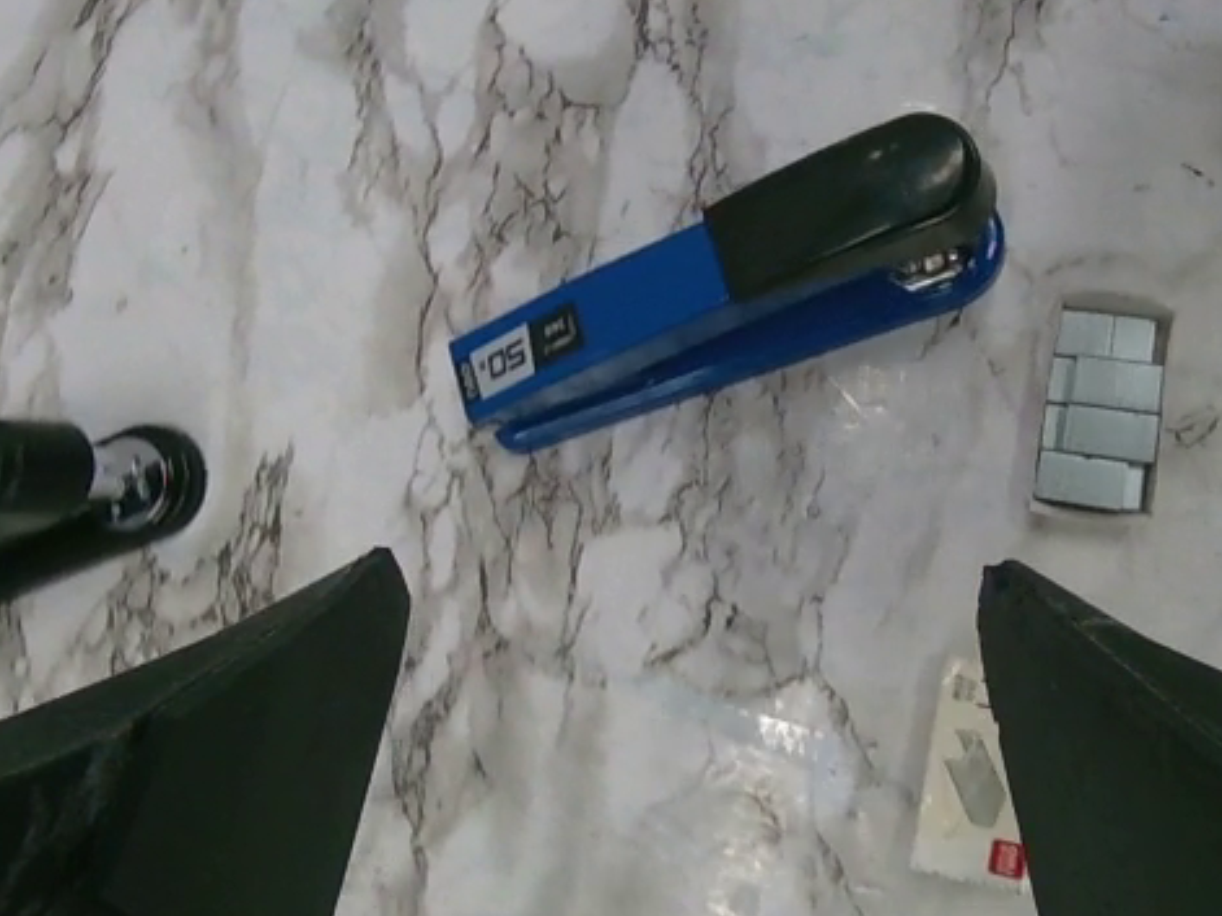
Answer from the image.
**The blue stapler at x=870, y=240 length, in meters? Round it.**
0.14

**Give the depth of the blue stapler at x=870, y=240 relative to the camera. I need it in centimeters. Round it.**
23

